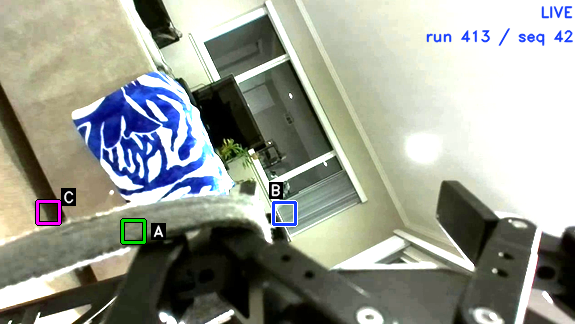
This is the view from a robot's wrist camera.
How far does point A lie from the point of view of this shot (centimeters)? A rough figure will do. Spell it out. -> ten centimetres
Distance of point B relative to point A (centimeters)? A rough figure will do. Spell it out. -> four hundred thirty-five centimetres
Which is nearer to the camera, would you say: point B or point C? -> point C
